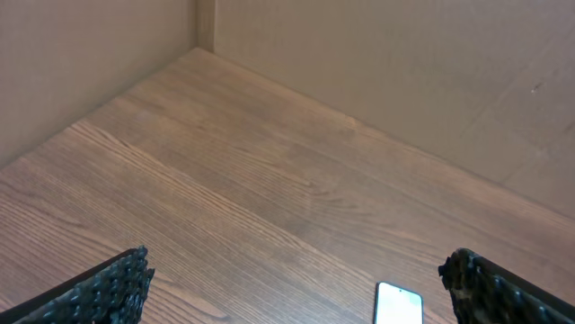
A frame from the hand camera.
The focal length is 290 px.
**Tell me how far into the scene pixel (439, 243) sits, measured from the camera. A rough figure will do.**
56 centimetres, roughly.

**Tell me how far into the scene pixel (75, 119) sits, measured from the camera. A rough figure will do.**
59 centimetres, roughly.

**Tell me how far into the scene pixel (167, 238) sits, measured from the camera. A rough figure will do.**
47 centimetres, roughly.

